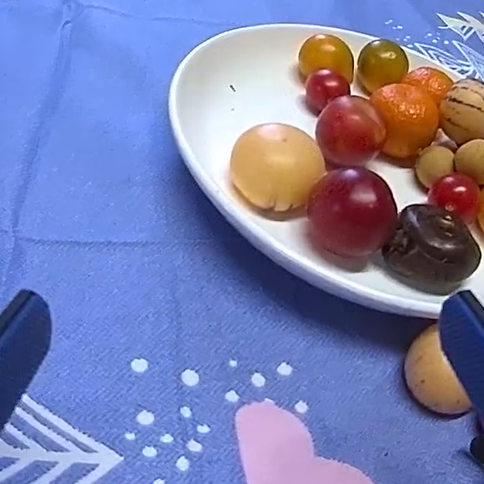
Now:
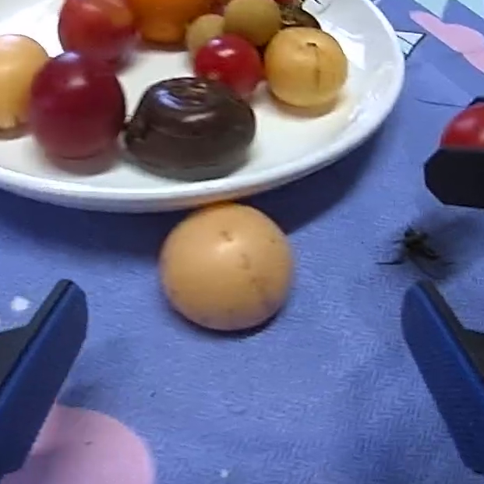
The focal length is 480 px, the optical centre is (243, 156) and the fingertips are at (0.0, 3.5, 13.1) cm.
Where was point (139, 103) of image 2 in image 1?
[399, 220]
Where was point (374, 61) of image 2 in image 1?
out of view
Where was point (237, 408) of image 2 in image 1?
[440, 470]
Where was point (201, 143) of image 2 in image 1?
[452, 269]
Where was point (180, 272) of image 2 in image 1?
[426, 369]
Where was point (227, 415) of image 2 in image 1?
[433, 474]
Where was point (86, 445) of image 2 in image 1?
out of view
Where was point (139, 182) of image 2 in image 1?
[392, 288]
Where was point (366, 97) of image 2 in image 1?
out of view
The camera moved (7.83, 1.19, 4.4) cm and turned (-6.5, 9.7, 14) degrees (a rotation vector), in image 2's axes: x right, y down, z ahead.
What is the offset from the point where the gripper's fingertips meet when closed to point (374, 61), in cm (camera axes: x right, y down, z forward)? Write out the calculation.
Match in image 1: out of view, so can't triangulate
Estimated depth ~ 23.3 cm
Right of the camera ~ 6.6 cm
Down from the camera ~ -4.8 cm
From the fingertips = (right, down, depth) - fingertips = (6.6, -4.8, 23.3) - (0.0, 3.5, 13.1) = (6.6, -8.3, 10.2) cm
Between the fingers? no
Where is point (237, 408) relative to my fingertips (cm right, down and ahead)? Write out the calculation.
Match in image 1: (440, 470)
Lens distortion: too large to triangulate
Estimated depth ~ 12.8 cm
Right of the camera ~ -0.2 cm
Down from the camera ~ 7.5 cm
From the fingertips = (right, down, depth) - fingertips = (-0.2, 7.5, 12.8) - (0.0, 3.5, 13.1) = (-0.2, 4.0, -0.3) cm
Between the fingers? no
